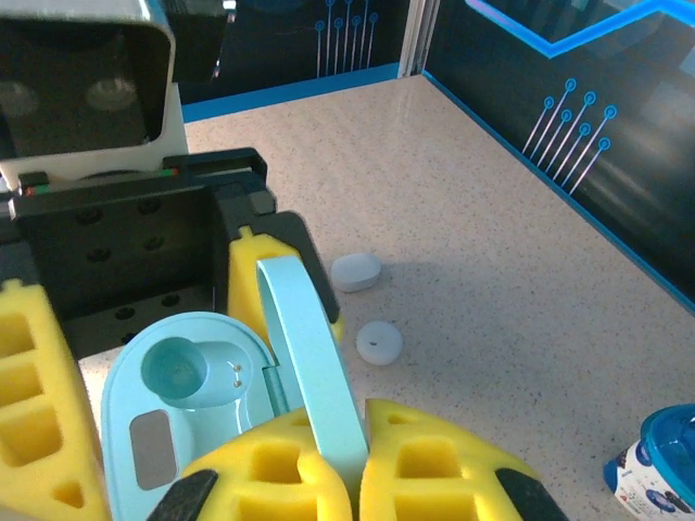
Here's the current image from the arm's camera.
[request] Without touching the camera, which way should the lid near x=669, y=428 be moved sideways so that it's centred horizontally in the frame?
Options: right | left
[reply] left
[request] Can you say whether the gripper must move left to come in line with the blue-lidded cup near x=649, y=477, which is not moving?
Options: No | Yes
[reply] No
